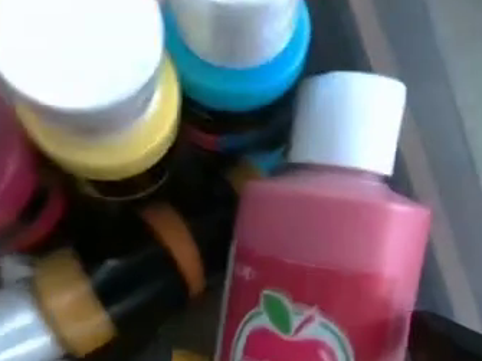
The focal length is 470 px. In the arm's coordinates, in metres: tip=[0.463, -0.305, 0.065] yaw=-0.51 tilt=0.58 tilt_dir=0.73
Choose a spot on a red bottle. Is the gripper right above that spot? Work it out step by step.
Red bottle: pixel (311, 335)
Spot straight below the gripper: (299, 328)
Error right in the picture ≈ 0.000 m
Error up in the picture ≈ -0.002 m
Picture right, in the arm's axes = (cos(yaw), sin(yaw)) = (cos(-0.51), sin(-0.51)) = (0.873, -0.488)
Picture up, in the arm's axes = (-sin(yaw), cos(yaw)) = (0.488, 0.873)
Move = error right × picture right + error up × picture up = 0.000 × (0.873, -0.488) + (-0.002) × (0.488, 0.873) = (-0.001, -0.002) m
Goal = tip + move = (0.463, -0.305) + (-0.001, -0.002) = (0.462, -0.307) m
Length of the move = √((-0.001)² + (-0.002)²) = 0.002 m
Lined up (within 0.02 m)? 0.002 < 0.02, so yes
